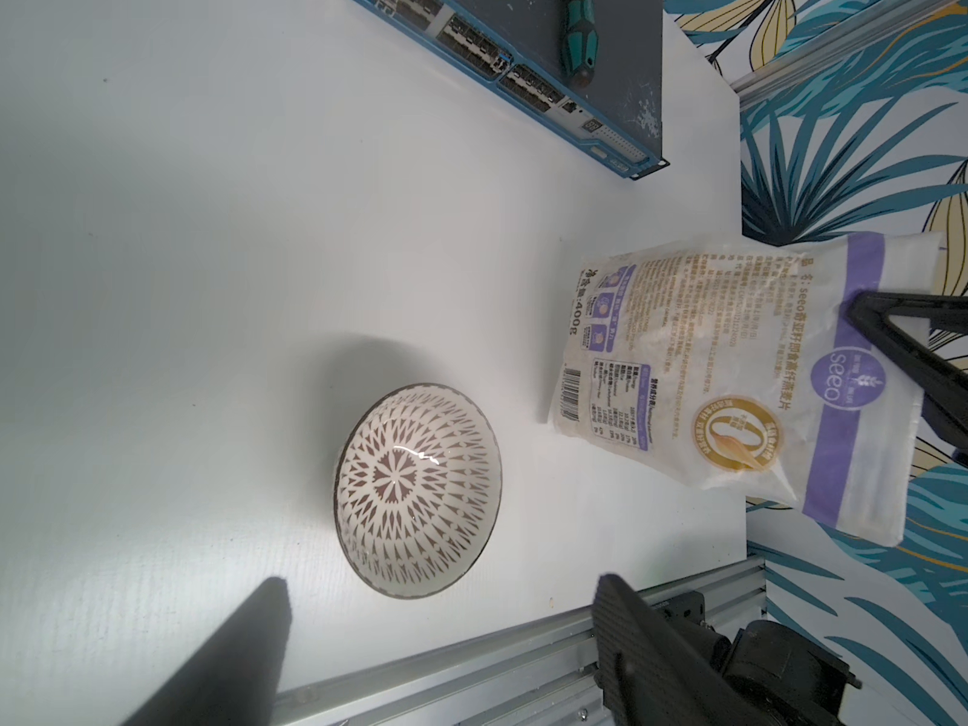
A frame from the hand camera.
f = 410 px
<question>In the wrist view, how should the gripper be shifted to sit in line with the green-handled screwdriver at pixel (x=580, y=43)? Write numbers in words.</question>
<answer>right: five inches and up: six inches</answer>
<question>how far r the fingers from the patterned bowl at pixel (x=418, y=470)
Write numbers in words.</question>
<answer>seven inches</answer>
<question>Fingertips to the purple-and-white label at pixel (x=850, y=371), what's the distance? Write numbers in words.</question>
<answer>ten inches</answer>
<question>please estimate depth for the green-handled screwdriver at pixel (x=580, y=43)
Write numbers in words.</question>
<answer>thirteen inches</answer>
